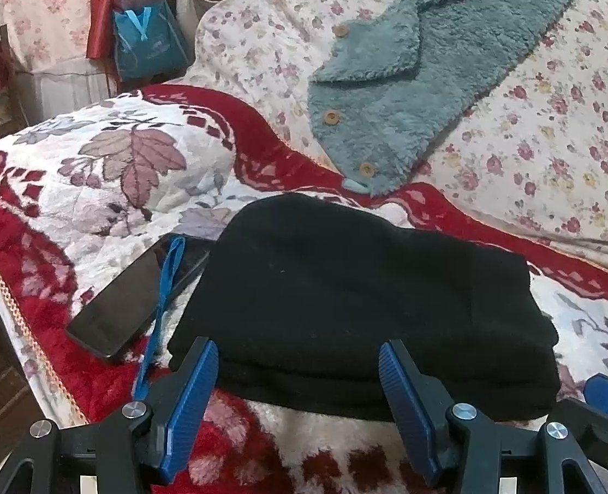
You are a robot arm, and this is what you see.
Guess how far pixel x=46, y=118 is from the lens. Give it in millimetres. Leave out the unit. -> 1021
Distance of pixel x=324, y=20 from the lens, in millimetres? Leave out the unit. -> 578
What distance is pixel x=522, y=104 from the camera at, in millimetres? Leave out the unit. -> 432
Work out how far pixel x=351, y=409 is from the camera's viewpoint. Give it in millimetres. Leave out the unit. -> 180
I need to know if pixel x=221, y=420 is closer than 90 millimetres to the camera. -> No.
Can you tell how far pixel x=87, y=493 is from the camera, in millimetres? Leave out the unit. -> 143
